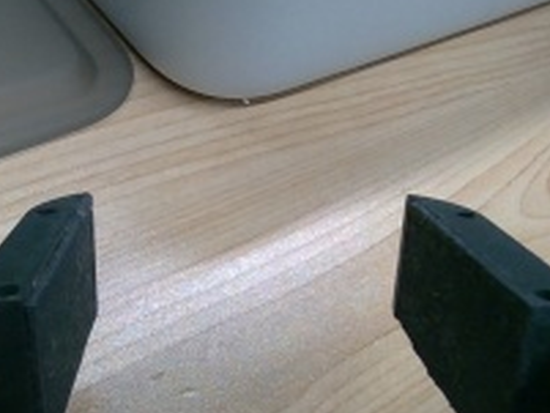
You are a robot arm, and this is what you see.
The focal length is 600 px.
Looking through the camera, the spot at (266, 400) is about 123 millimeters away.
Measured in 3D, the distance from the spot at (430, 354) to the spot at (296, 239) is 62 millimeters.
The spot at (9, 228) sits 129 millimeters from the camera.
